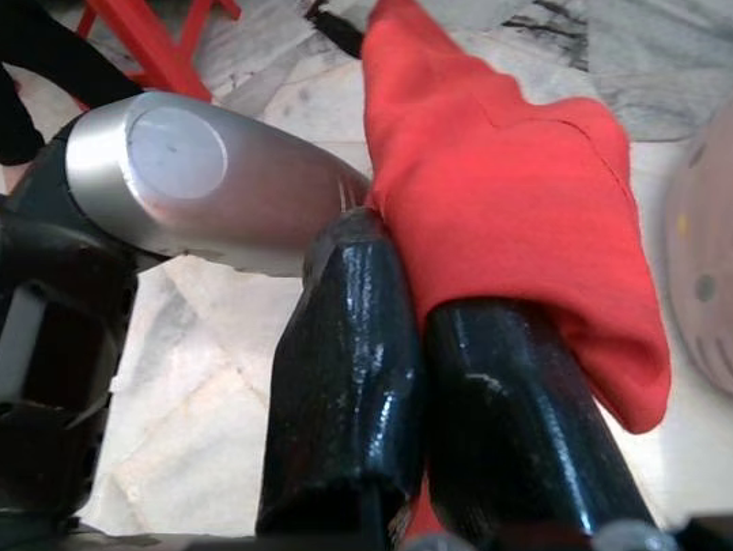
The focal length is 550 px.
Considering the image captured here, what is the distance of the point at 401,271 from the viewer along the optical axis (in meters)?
0.064

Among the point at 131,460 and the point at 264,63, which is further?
the point at 264,63

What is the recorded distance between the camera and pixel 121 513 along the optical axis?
0.936 m

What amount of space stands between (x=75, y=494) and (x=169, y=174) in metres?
0.150

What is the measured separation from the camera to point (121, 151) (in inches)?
9.86

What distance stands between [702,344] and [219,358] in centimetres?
74.2

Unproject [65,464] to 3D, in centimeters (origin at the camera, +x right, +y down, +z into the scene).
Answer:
(-12.7, 8.0, 22.8)

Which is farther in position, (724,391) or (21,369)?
(724,391)

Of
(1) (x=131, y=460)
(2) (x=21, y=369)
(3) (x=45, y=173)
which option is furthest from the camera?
(1) (x=131, y=460)

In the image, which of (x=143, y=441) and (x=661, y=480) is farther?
(x=143, y=441)

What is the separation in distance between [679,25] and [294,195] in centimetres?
99.5

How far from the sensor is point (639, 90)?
0.967 meters

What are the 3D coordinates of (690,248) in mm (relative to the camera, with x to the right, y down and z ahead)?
(419, -36, 729)

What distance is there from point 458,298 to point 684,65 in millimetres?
1117

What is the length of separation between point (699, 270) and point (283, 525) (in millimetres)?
757

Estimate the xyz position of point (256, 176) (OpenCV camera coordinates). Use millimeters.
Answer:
(-61, -55, 297)

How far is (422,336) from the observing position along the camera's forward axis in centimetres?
6.2

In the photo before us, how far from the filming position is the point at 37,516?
21.8cm

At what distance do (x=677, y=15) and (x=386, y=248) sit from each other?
1.193 meters

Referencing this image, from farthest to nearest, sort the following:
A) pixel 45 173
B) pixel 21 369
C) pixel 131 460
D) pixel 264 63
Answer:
pixel 264 63 → pixel 131 460 → pixel 45 173 → pixel 21 369

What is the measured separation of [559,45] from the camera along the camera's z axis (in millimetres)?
1035

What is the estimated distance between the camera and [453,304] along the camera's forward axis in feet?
0.202

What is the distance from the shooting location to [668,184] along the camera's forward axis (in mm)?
895
